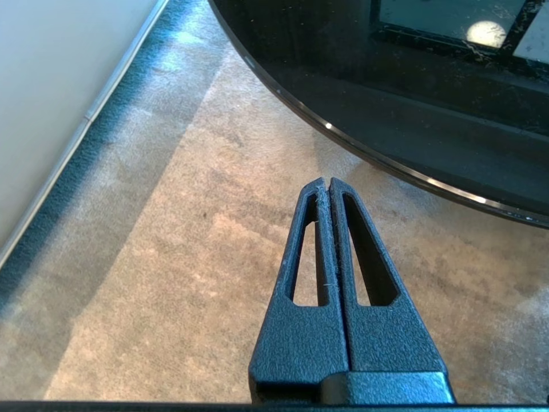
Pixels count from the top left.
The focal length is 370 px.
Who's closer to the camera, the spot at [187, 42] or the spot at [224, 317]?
spot at [224, 317]
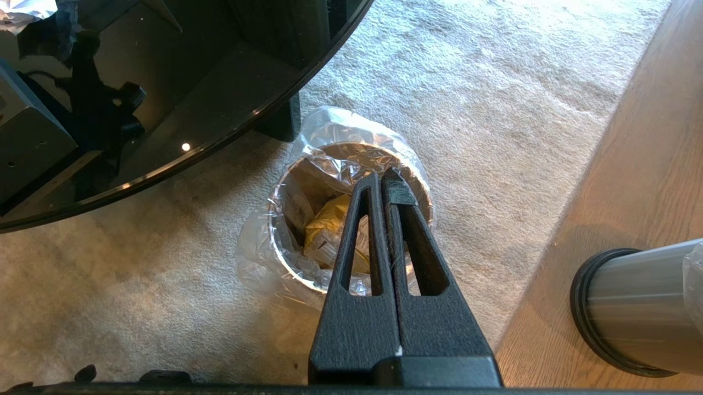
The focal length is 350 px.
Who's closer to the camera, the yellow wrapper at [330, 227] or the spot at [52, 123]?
spot at [52, 123]
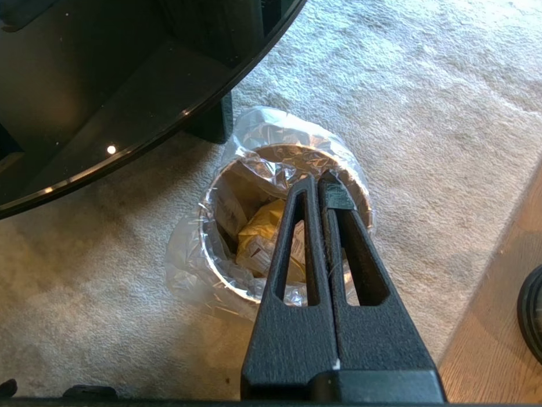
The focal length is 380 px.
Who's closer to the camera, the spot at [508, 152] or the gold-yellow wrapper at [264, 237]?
gold-yellow wrapper at [264, 237]
